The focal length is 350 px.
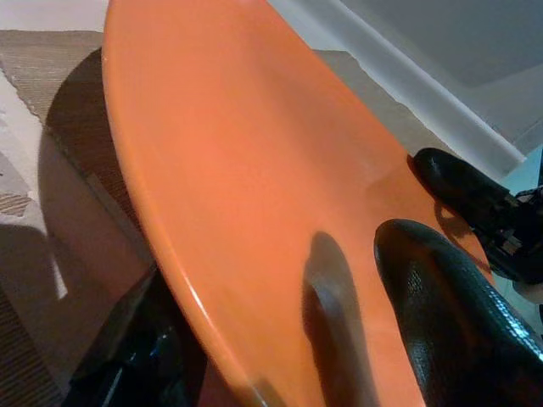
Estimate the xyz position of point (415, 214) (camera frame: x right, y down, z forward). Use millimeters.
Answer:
(88, 6, 215)

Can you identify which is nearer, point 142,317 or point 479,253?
point 142,317

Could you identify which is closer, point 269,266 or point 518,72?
point 269,266

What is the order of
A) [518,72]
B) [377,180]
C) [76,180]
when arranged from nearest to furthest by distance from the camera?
[76,180], [377,180], [518,72]

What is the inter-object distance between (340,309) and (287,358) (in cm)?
3.5

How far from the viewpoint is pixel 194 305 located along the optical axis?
60 mm

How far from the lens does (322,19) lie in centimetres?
41.2

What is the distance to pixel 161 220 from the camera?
0.202 ft

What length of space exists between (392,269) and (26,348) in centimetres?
9.1

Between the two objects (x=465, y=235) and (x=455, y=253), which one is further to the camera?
(x=465, y=235)

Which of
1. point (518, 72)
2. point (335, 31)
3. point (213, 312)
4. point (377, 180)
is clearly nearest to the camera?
point (213, 312)

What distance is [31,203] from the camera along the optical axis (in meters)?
0.11

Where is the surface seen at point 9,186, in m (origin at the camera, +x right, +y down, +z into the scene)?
(-0.082, -0.005, 0.106)

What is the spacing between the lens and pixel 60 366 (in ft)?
0.27

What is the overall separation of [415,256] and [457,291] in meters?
0.01

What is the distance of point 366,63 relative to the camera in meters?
0.40

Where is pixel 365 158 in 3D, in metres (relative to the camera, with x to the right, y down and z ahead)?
(0.056, -0.028, 0.212)

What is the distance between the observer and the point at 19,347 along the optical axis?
0.268ft

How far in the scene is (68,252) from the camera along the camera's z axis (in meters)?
0.10

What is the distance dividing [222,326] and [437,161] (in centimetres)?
23.1

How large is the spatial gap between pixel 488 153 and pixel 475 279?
1.160 feet

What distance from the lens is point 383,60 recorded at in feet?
1.28

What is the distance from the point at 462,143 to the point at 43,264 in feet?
1.28
